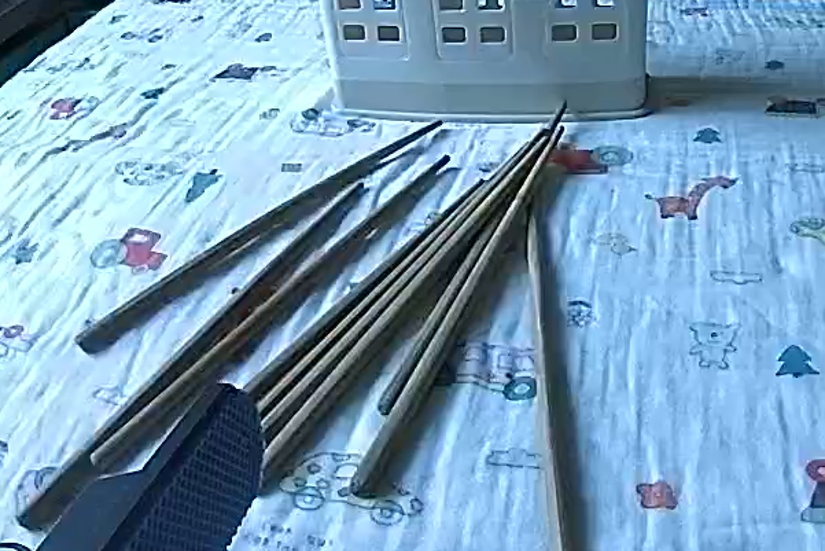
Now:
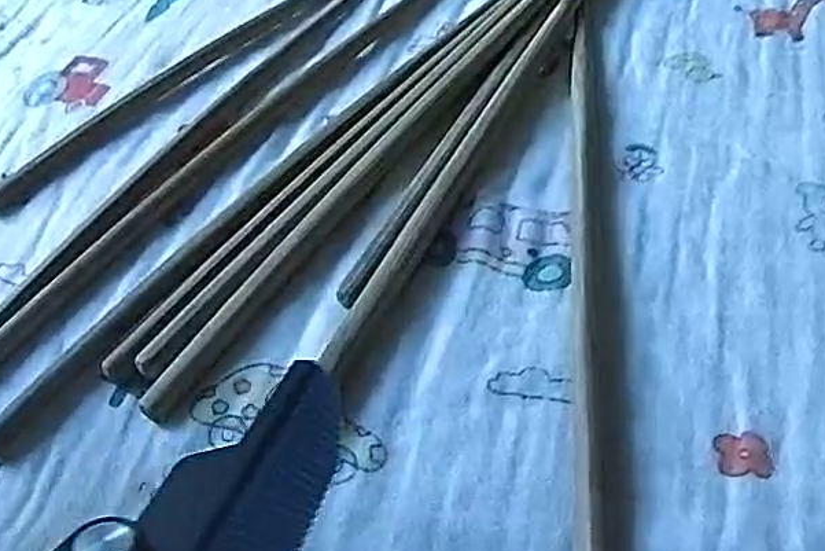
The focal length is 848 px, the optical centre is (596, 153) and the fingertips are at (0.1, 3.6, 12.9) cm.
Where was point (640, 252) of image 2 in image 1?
[582, 373]
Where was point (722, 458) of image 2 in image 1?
[642, 498]
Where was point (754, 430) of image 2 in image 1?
[663, 481]
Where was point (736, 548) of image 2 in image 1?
[654, 550]
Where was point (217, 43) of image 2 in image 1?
[252, 225]
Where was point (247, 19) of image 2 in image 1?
[273, 207]
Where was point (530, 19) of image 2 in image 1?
[495, 211]
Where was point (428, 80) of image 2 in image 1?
[424, 257]
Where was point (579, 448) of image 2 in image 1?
[549, 495]
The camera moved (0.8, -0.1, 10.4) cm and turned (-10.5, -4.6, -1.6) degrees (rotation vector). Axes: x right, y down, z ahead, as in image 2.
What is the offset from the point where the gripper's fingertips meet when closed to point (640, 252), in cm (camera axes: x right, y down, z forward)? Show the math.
Same point in image 1: (582, 373)
Lens distortion: too large to triangulate
Estimated depth ≈ 21.6 cm
Right of the camera = (x - centre x) * depth / focal length = (640 - 596) * 21.6 / 848 = 1.1 cm
Down from the camera = (y - centre y) * depth / focal length = (252 - 153) * 21.6 / 848 = 2.5 cm
From the fingertips = (right, down, depth) - fingertips = (1.1, 2.5, 21.6) - (0.1, 3.6, 12.9) = (1.0, -1.1, 8.7) cm
Between the fingers? no
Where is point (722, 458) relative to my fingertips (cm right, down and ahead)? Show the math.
Same point in image 1: (642, 498)
Lens distortion: too large to triangulate
Estimated depth ≈ 17.0 cm
Right of the camera ≈ 2.7 cm
Down from the camera ≈ 6.4 cm
From the fingertips = (right, down, depth) - fingertips = (2.7, 6.4, 17.0) - (0.1, 3.6, 12.9) = (2.6, 2.8, 4.1) cm
Between the fingers? no
